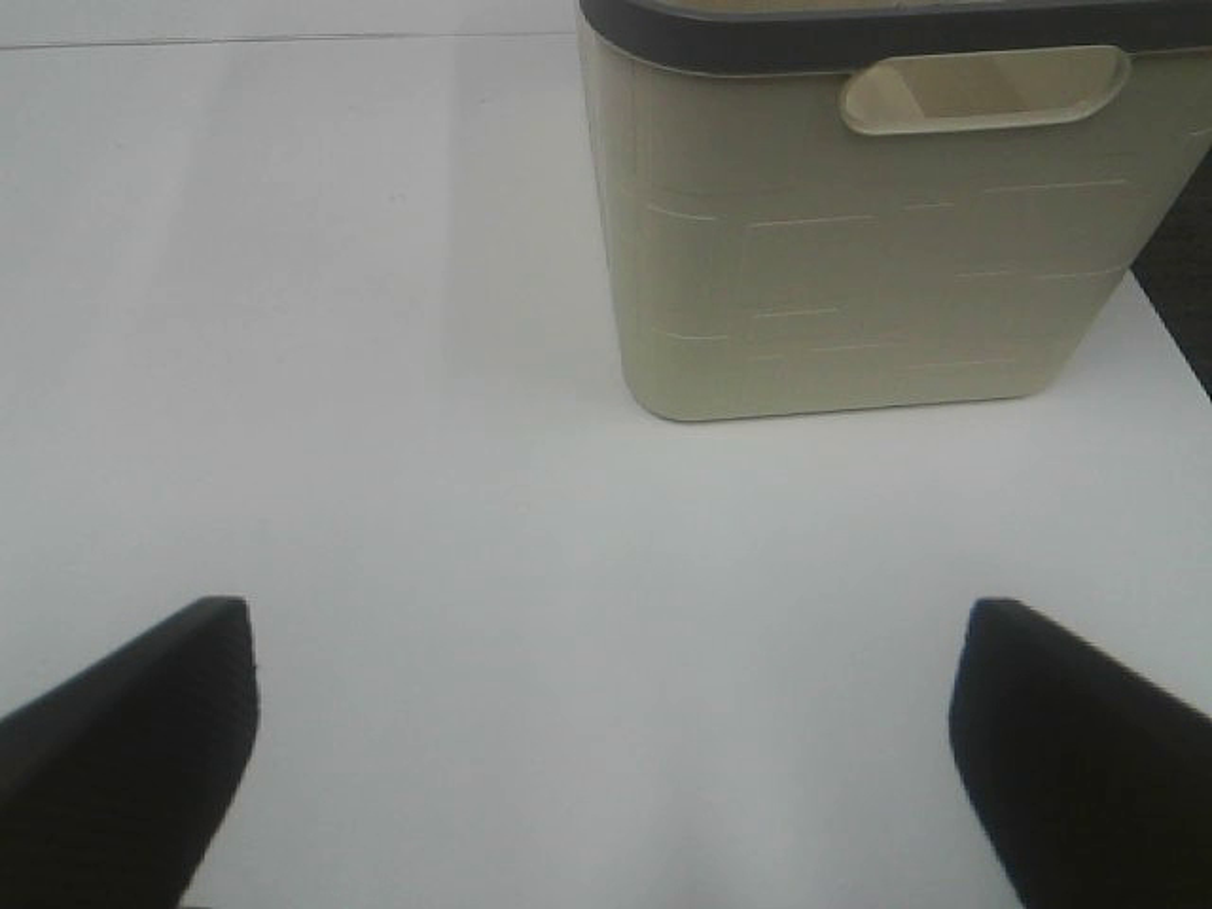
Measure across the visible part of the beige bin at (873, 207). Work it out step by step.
Physical size: about 21.2 cm
Edges: (603, 210), (1165, 210)
Apparent size = 1165 - 603 = 562 px
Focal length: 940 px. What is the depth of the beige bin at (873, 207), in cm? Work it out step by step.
Distance = focal length * physical size / apparent size = 940 * 21.2 / 562 = 35.5 cm
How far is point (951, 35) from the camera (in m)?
0.285
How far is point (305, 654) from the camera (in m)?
0.375
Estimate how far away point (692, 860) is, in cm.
33.1
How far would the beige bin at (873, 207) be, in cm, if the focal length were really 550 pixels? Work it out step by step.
Distance = focal length * physical size / apparent size = 550 * 21.2 / 562 = 20.7 cm
